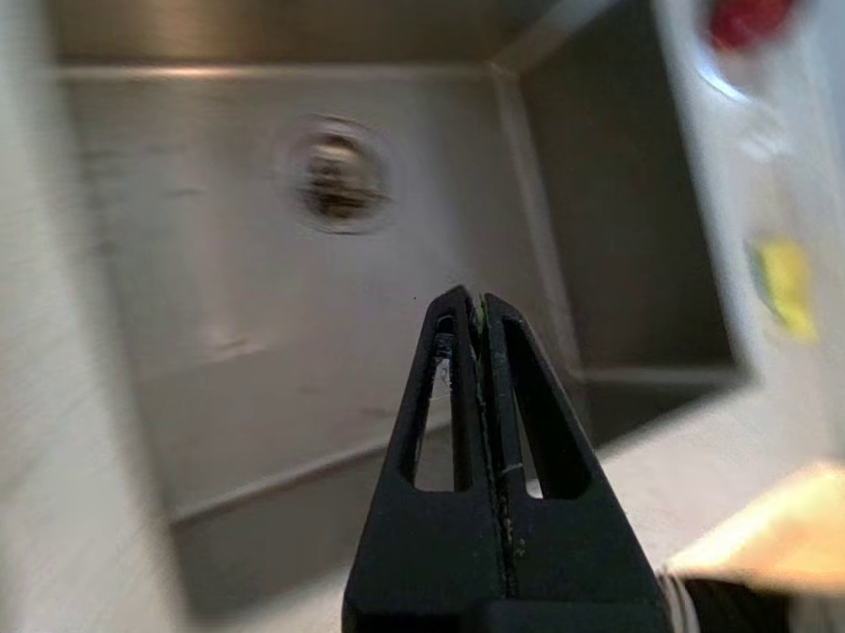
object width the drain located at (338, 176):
10.2 cm
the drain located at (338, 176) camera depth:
56.2 cm
